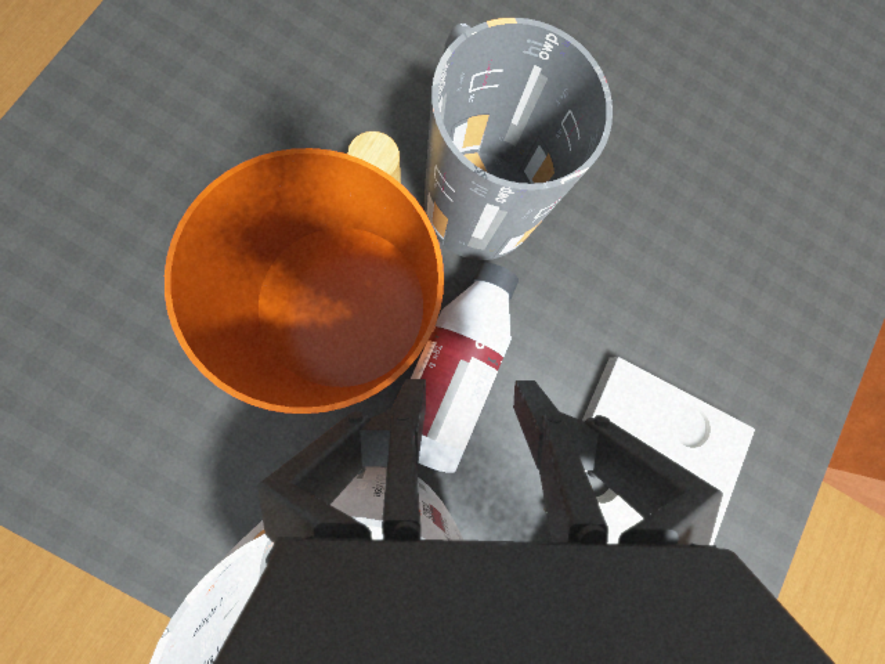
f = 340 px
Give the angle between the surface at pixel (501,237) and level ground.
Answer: 90 degrees
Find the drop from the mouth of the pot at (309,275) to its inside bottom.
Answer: 82 mm
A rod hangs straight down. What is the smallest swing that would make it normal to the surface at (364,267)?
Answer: 0 degrees
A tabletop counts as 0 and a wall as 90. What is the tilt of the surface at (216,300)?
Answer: 87 degrees
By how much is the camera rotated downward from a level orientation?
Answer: 82 degrees
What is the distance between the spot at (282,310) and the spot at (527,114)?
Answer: 213 mm
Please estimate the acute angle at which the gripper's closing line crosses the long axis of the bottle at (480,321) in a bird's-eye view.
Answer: 67 degrees
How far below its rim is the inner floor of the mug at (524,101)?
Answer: 102 mm
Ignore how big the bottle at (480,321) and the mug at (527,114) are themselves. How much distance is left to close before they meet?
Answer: 12 mm
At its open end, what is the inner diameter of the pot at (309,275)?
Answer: 128 mm
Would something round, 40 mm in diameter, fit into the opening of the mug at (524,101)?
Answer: Yes
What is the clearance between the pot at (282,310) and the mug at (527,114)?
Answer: 21 mm
